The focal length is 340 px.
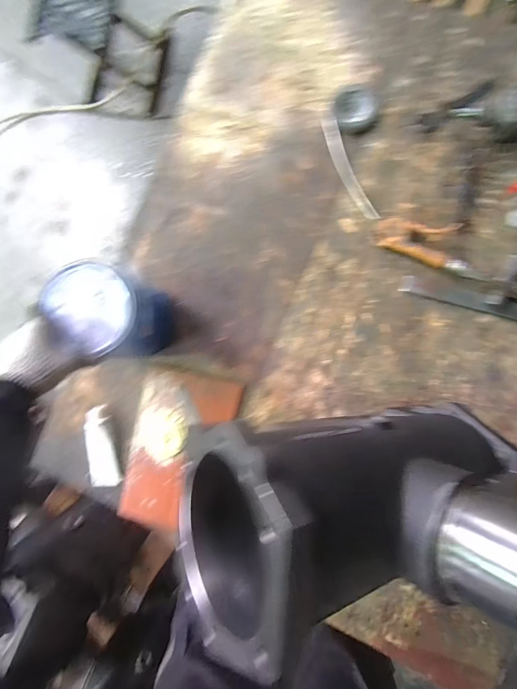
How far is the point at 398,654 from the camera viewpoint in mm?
584

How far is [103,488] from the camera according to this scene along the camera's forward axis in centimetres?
66.3

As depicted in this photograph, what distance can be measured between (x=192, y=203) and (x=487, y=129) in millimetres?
526

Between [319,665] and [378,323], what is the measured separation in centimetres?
59.8

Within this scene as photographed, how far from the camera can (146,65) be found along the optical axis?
111.5cm

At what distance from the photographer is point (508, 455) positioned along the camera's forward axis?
43.5 cm

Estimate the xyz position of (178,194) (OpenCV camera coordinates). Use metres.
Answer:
(-0.156, -0.290, 0.649)

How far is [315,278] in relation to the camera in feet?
2.03

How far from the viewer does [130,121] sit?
3.979 feet

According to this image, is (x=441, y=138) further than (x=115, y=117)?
No

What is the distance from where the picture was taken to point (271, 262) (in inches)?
24.60

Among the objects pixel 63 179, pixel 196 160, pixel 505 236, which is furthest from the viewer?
pixel 63 179

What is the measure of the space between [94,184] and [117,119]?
0.846ft

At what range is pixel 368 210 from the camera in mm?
600

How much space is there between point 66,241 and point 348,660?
1.40m

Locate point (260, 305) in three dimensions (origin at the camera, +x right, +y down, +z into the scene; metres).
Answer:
(0.004, -0.073, 0.627)

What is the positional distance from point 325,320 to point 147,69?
1.13 m

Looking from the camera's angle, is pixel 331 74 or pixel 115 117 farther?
pixel 115 117

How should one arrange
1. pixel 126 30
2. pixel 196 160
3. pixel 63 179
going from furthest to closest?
pixel 63 179 > pixel 126 30 > pixel 196 160

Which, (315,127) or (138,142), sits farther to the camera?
(138,142)

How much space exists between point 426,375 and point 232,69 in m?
0.69

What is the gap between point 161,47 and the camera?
111.0 cm

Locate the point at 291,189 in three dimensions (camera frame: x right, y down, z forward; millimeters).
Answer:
(61, -292, 630)
